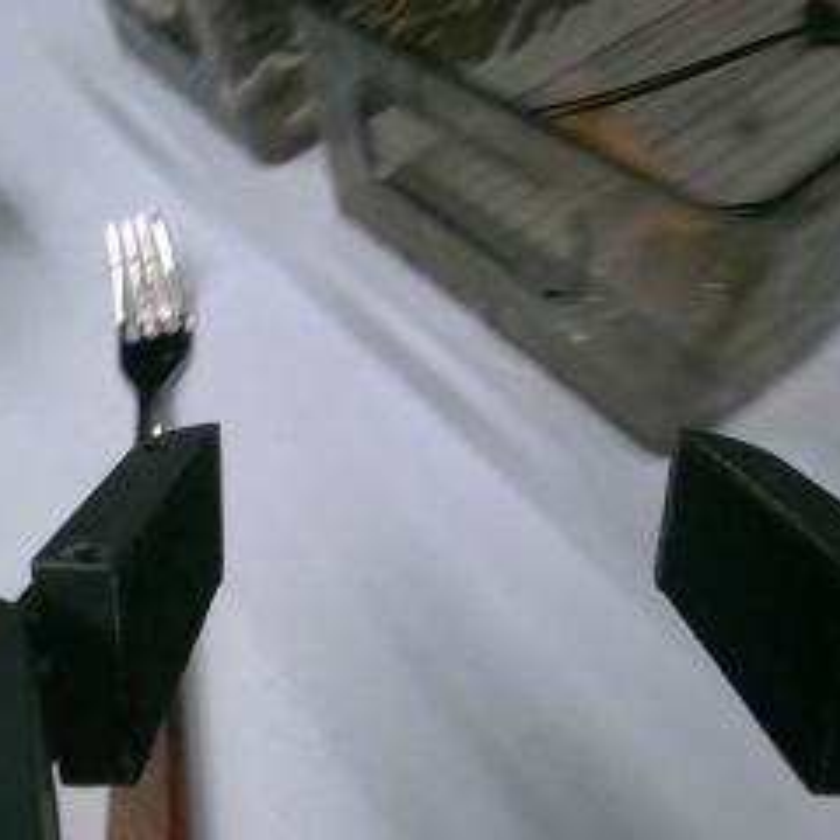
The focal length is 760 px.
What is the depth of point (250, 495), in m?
0.20
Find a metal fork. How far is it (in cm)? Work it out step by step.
Pixel: (152, 309)
Opposite edges: (116, 330), (189, 321)
Apparent size = √((189 - 116)² + (330 - 321)²) = 74 px
True size ≈ 2.5 cm
Distance from the camera = focal length × true size / apparent size = 760 × 2.5 / 74 = 25.7 cm
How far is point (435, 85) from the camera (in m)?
0.17
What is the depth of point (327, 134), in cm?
23.8
